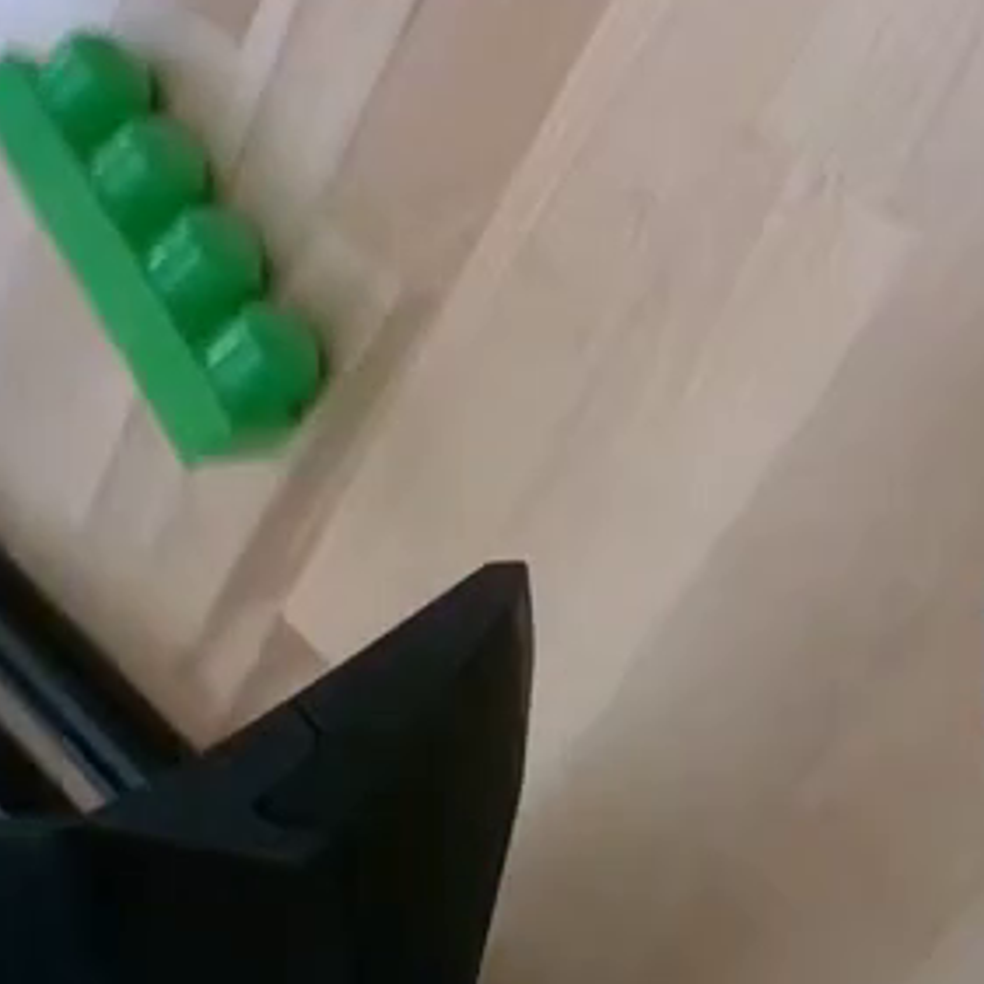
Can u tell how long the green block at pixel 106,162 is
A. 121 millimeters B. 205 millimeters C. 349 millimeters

A. 121 millimeters

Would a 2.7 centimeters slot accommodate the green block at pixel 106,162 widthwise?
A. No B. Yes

A. No

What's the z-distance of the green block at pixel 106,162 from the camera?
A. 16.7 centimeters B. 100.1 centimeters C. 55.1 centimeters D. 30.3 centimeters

D. 30.3 centimeters

